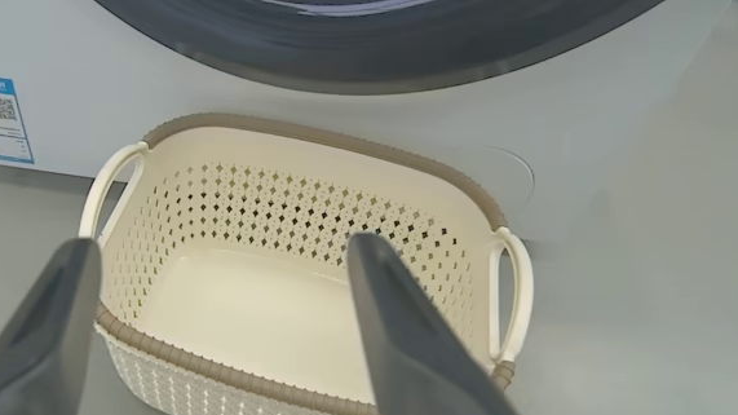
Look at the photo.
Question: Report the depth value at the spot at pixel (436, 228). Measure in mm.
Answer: About 540 mm from the camera.

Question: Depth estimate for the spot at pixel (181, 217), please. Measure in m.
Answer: About 0.536 m from the camera.

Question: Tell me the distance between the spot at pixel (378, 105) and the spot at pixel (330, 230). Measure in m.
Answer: Looks like 0.124 m.

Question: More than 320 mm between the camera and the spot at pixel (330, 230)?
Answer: Yes.

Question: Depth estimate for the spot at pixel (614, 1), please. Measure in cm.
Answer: Roughly 39.8 cm from the viewpoint.

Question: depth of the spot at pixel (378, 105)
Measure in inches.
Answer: 20.1 in or so.

